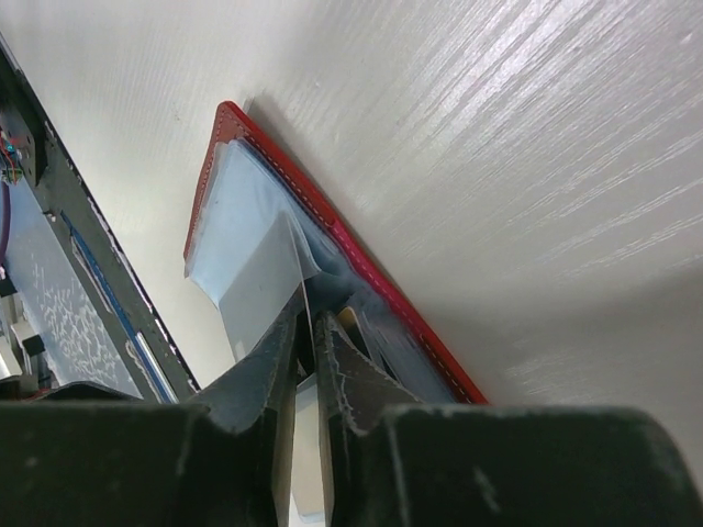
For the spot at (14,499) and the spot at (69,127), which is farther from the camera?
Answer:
the spot at (69,127)
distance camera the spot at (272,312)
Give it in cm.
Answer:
about 16.8 centimetres
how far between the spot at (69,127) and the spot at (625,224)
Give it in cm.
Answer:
about 32.0 centimetres
